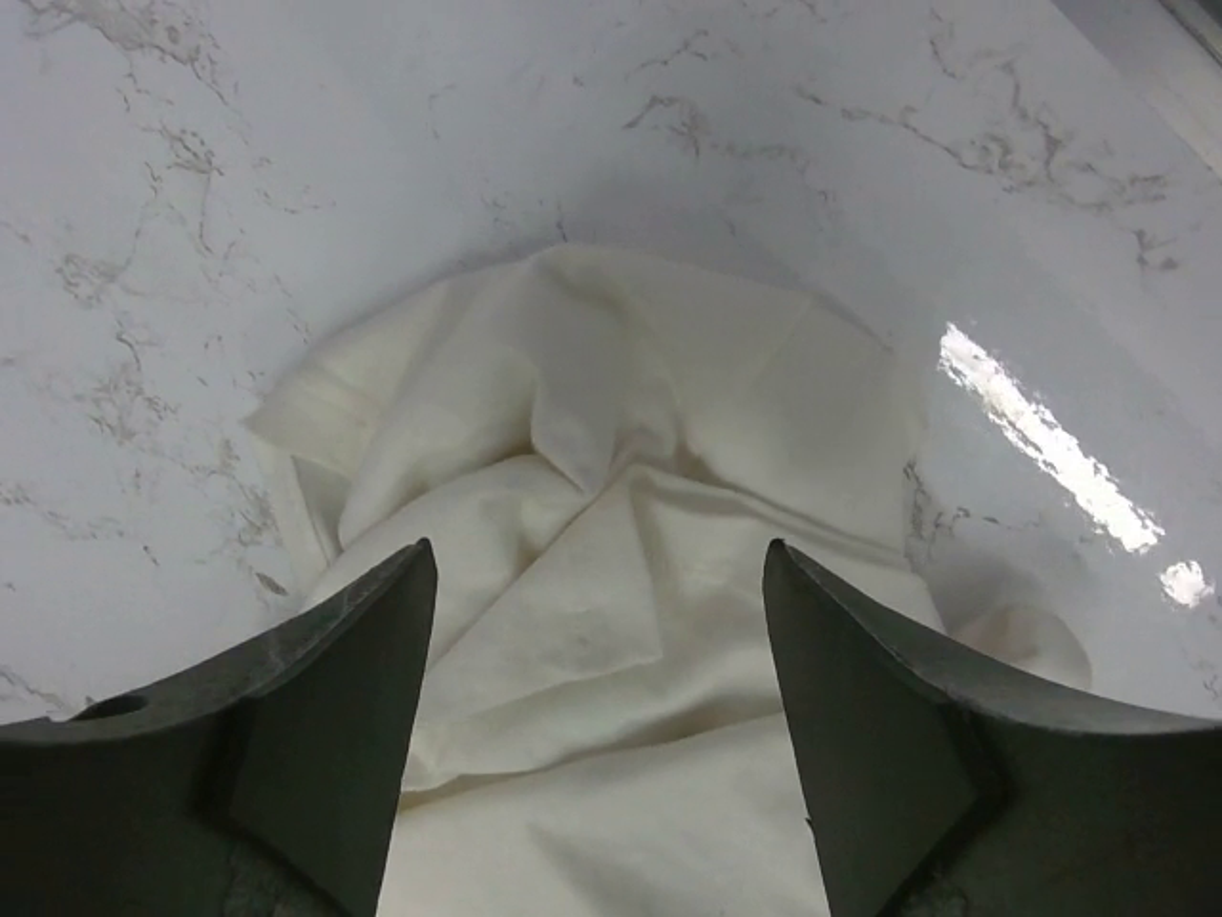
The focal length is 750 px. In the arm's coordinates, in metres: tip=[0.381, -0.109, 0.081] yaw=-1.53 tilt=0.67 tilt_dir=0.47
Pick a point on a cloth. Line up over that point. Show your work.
Cloth: at (600, 425)
Spot straight below the gripper: (642, 511)
Error right in the image: about -0.012 m
Error up in the image: about 0.019 m
Image right, in the arm's axes = (cos(yaw), sin(yaw)) = (cos(-1.53), sin(-1.53)) = (0.041, -0.999)
Image up, in the arm's axes = (-sin(yaw), cos(yaw)) = (0.999, 0.041)
Move = error right * image right + error up * image up = -0.012 * (0.041, -0.999) + 0.019 * (0.999, 0.041) = (0.018, 0.013) m
Target = tip + move = (0.381, -0.109) + (0.018, 0.013) = (0.399, -0.096) m
Distance to move = sqrt(0.018^2 + 0.013^2) = 0.022 m
Lined up already (within 0.02 m)? 0.022 >= 0.02, so no
